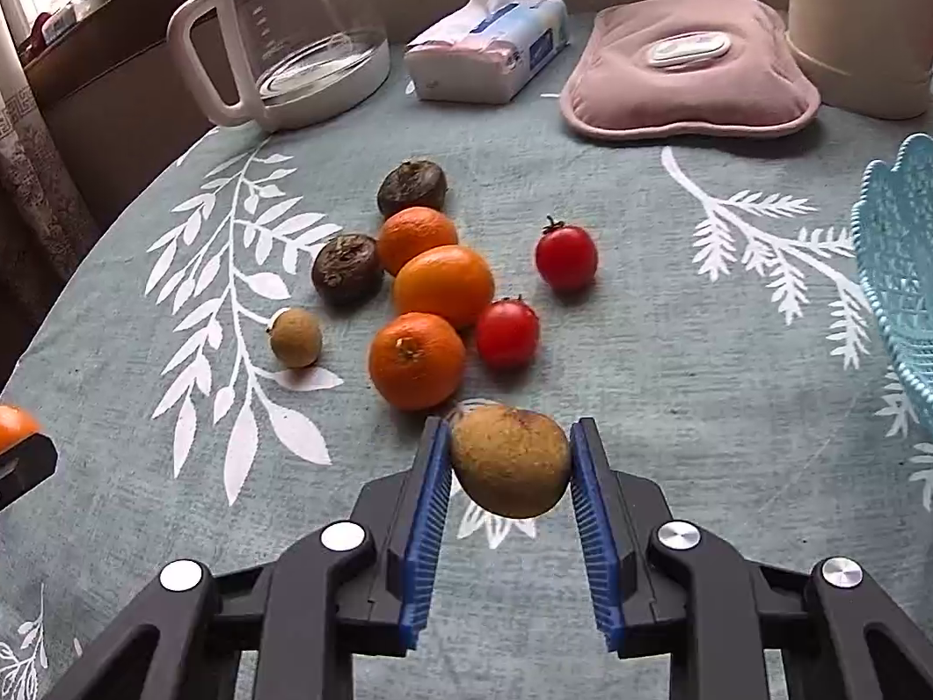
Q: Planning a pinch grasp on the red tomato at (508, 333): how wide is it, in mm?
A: approximately 27 millimeters
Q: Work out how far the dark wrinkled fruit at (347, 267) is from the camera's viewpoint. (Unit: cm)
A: approximately 26.8 centimeters
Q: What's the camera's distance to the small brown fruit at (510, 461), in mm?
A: approximately 108 millimeters
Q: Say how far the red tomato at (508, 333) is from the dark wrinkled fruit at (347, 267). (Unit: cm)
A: approximately 10.2 centimeters
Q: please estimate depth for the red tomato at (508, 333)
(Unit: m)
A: approximately 0.215 meters
